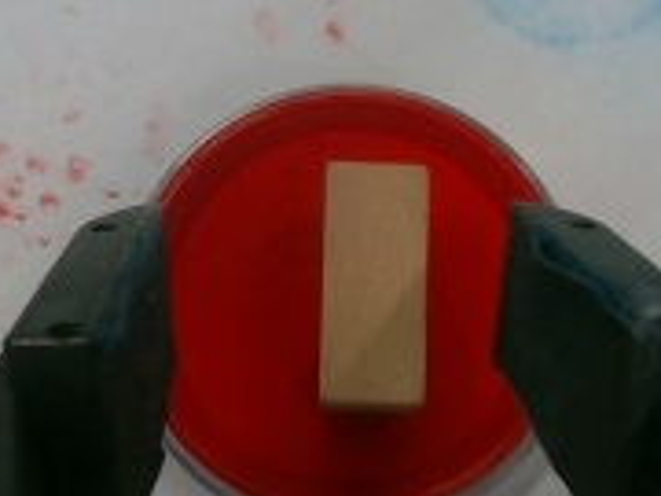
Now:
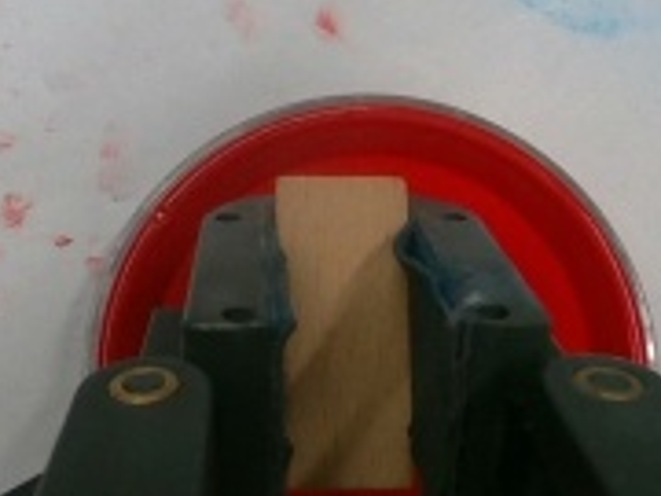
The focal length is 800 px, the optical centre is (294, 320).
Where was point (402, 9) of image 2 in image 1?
[395, 22]
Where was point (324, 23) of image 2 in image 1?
[332, 30]
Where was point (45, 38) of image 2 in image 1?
[110, 37]
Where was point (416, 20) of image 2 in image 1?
[406, 31]
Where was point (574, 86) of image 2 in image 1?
[534, 88]
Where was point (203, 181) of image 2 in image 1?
[222, 146]
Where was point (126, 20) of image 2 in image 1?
[174, 25]
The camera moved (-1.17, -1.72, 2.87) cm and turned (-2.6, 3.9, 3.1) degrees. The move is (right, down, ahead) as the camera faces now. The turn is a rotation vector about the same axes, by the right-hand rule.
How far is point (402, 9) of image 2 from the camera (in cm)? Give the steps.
In image 1: (395, 22)
Lens distortion: small
Without the rotation = (395, 22) rotated by (2.6, -3.9, -3.1) degrees = (324, -22)
Disparity in x = 324 − 402 = -78 px
Pixels from centre = 324 − 294 = 30 px
Depth = (focal length × move right − pixels from centre × move ahead) / disparity = (800 × (-1.17) − 30 × 2.87) / (-78) = (-936 − 86.1) / (-78) = -1022.1 / (-78) = 13.1 cm
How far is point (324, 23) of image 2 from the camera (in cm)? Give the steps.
In image 1: (332, 30)
Lens distortion: small
Without the rotation = (332, 30) rotated by (2.6, -3.9, -3.1) degrees = (261, -12)
Disparity in x = 261 − 324 = -63 px
Pixels from centre = 261 − 294 = -33 px
Depth = (focal length × move right − pixels from centre × move ahead) / disparity = (800 × (-1.17) − (-33) × 2.87) / (-63) = (-936 − (-94.71)) / (-63) = -841.29 / (-63) = 13.4 cm
